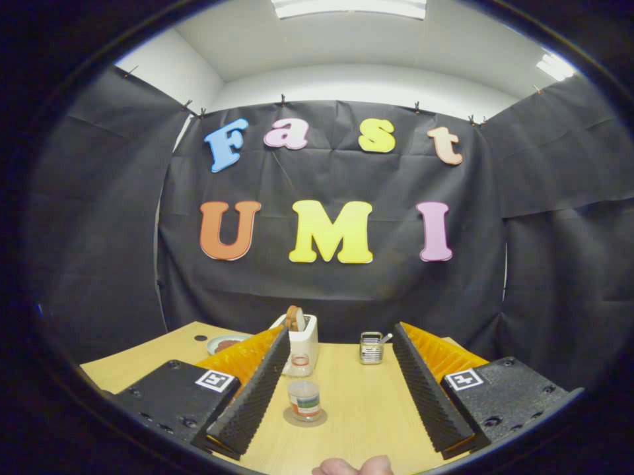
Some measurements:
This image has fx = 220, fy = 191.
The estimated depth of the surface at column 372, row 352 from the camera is 58.3 cm.
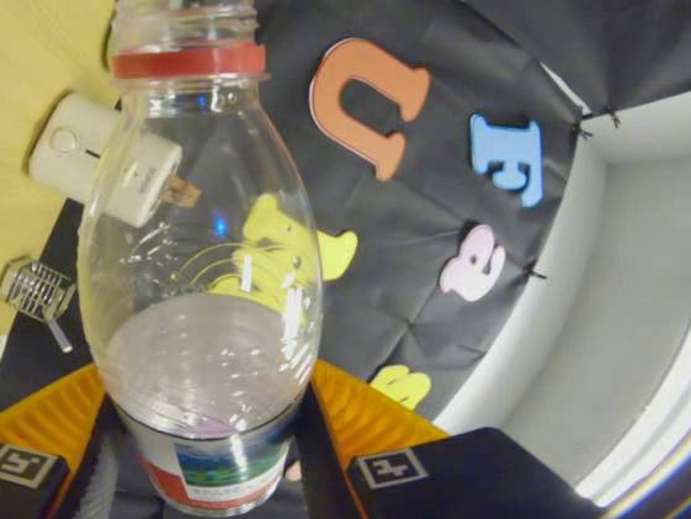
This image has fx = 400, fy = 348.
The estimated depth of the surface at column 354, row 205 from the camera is 99.2 cm.
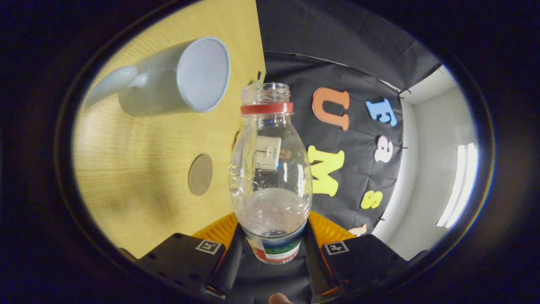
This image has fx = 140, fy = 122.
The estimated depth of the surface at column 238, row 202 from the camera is 9.0 cm.
